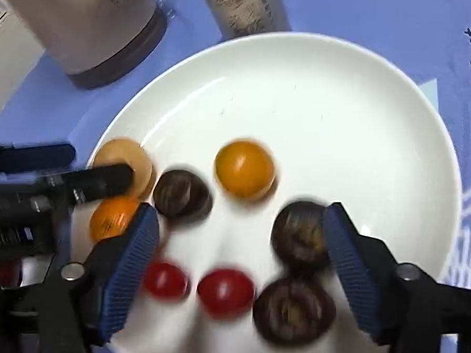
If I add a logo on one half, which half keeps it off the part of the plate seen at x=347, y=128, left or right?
Left
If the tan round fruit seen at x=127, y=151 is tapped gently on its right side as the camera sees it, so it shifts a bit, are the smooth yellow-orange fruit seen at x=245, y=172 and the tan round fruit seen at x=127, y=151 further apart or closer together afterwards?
Further apart
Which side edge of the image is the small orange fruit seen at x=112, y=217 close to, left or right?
Left
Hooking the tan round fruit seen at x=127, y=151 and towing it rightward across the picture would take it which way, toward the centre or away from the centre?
Toward the centre
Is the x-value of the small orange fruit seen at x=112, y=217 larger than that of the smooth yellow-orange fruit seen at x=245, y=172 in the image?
No
